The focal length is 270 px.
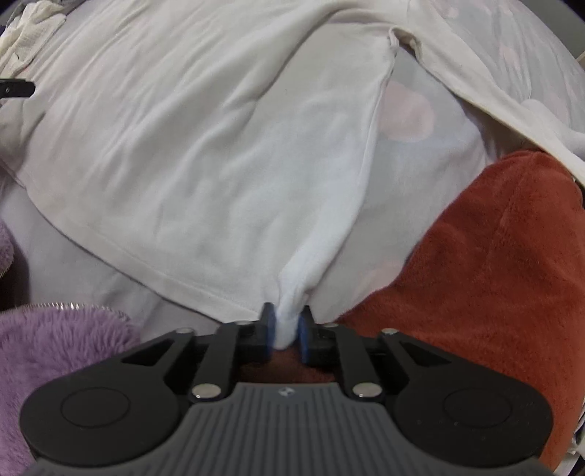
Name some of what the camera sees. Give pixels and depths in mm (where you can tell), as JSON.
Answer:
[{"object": "shirt", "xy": [205, 154], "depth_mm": 185}, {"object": "sleeve", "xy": [486, 73], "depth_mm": 236}, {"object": "rust-red blanket", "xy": [486, 264]}, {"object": "purple fleece", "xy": [61, 347]}]

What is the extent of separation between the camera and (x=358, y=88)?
0.666ft

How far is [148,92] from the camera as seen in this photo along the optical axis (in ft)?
0.63

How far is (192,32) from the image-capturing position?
20.6 cm

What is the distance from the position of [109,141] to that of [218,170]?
0.11 m

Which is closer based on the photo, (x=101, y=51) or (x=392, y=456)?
(x=392, y=456)

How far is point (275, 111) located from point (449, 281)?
0.18 meters

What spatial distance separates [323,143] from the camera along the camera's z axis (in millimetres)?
193

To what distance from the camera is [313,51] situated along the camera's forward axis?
207 millimetres

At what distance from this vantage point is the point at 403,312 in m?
0.16

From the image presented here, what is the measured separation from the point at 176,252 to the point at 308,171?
10.8cm

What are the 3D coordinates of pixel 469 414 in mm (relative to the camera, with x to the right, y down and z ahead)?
(40, 37, 41)

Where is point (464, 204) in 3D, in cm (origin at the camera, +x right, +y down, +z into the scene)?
(13.3, -3.1, 17.1)

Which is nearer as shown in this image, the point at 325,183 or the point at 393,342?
the point at 393,342

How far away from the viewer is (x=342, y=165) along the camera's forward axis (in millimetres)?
192

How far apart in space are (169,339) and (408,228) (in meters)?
0.18

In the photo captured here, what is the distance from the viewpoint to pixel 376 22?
22.0 cm

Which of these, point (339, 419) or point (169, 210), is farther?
point (169, 210)
